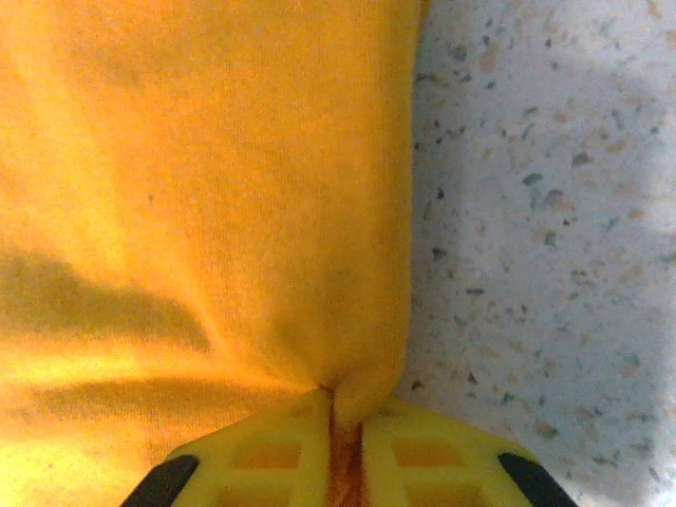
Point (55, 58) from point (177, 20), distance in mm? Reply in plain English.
Roughly 36 millimetres.
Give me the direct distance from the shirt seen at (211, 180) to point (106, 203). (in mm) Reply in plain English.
Roughly 35 millimetres.
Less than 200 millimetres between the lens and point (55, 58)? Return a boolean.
true
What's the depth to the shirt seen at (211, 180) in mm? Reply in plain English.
94 millimetres, roughly.
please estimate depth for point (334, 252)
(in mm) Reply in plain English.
About 85 millimetres.
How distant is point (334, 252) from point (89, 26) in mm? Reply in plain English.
Around 79 millimetres.
